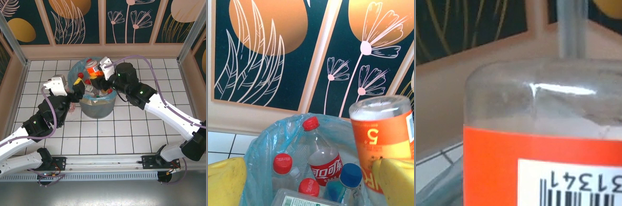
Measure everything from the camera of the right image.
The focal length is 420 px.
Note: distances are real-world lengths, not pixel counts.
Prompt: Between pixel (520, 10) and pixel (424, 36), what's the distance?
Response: 17.5 cm

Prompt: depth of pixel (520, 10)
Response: 76.4 cm

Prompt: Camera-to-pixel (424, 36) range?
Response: 69.0 cm

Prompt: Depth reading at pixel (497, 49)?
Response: 77.1 cm

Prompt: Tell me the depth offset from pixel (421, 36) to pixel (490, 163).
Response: -62.4 cm

